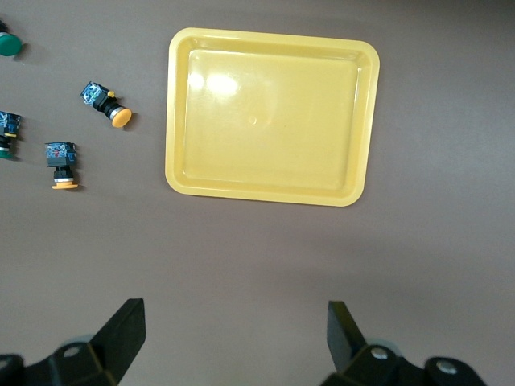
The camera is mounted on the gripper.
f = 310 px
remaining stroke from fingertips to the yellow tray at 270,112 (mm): 388
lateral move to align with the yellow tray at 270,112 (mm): right: 34
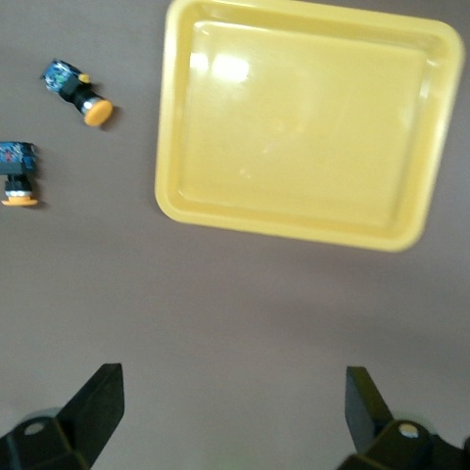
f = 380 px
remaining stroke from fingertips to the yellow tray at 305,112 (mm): 326
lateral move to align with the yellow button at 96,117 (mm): left: 186
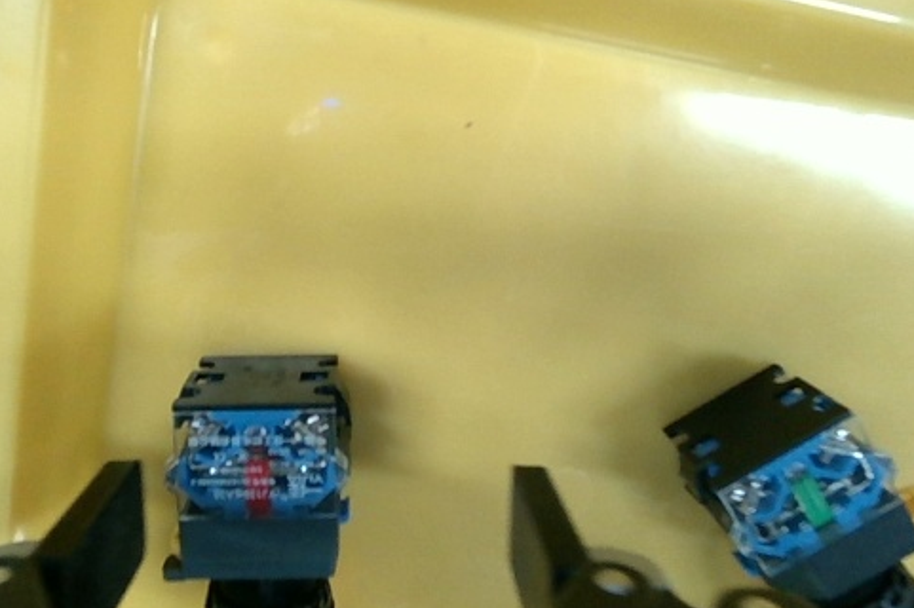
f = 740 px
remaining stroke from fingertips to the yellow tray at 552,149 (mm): 14
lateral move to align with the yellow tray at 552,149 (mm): right: 50
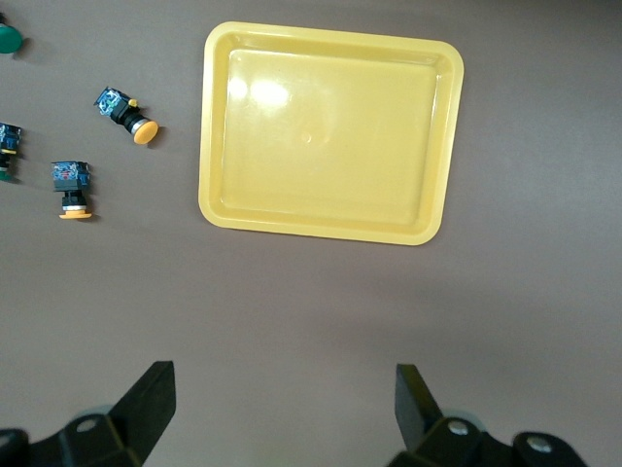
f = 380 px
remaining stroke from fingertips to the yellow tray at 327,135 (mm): 381
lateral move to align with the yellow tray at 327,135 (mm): right: 33
